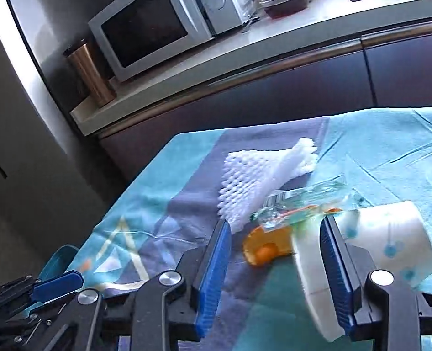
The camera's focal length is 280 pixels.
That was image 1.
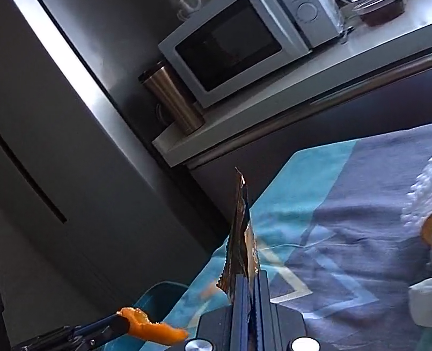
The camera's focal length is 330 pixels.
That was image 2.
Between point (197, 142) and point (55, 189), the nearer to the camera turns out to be point (197, 142).
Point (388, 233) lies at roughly 270 millimetres from the camera.
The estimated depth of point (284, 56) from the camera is 755 millimetres.
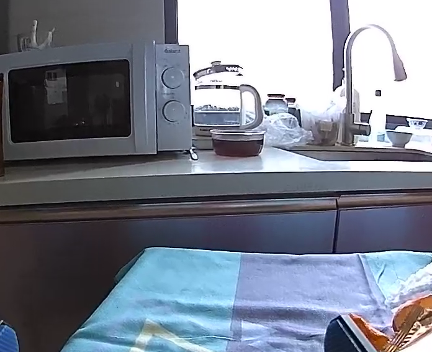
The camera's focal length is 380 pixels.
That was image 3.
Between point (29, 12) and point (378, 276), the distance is 1171 millimetres.
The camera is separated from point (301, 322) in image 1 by 169 millimetres.
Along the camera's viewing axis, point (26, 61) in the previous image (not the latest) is 730 millimetres out.
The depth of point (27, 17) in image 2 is 663 millimetres.
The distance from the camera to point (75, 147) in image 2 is 838 millimetres.
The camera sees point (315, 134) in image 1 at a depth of 311 millimetres.
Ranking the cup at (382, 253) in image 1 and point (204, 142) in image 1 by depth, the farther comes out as point (204, 142) in image 1.
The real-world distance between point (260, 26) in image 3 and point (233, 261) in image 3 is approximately 1104 millimetres.
